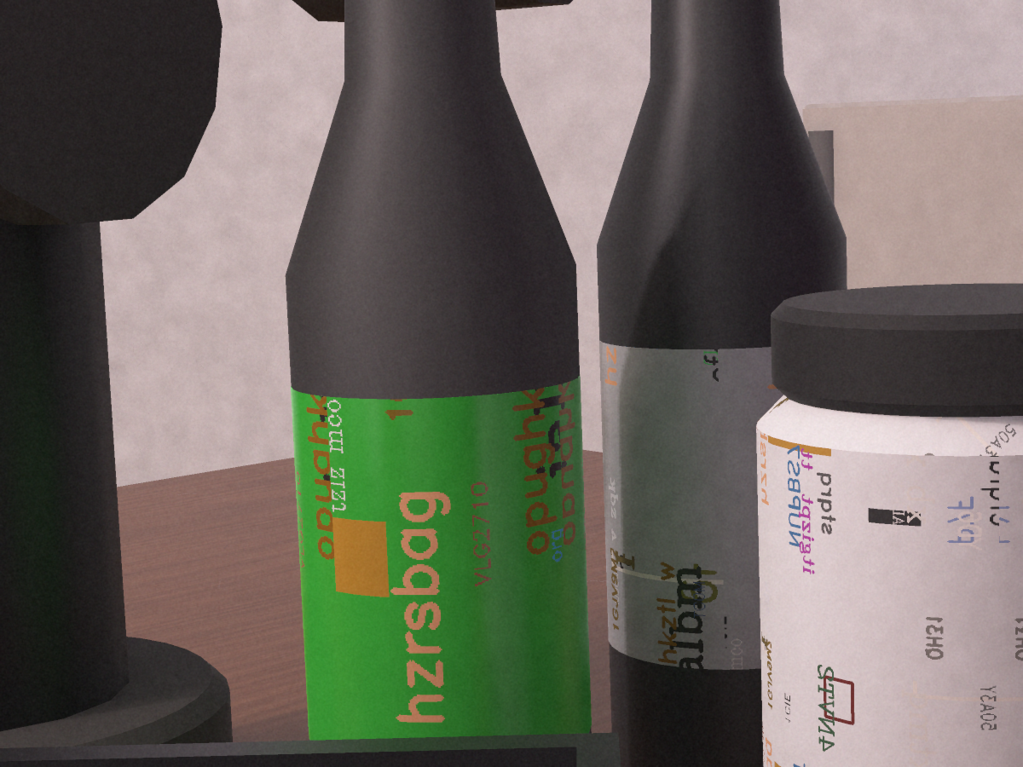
How far is the surface at <25, 341> from me, looking through this camera, in cm? Tell me briefly. Depth: 42.1 cm.
How much distance separates the camera from the surface at <20, 722>, in cm? Tell me briefly. Around 42.8 cm.
Measure the surface at <594, 701> to the surface at <971, 148>, straight line. Give it in cm. Tell me briefly. About 160.5 cm, straight-line.
Please tell me the depth of the surface at <35, 20> as seen from the camera. Give it in cm. Tell me briefly. Around 39.9 cm.
What's the camera's distance to the surface at <971, 148>, in cm? Answer in a sentence. That's 204.2 cm.
hey which is further back, the surface at <594, 701> or the surface at <439, 448>
Answer in a sentence. The surface at <594, 701> is the more distant one.
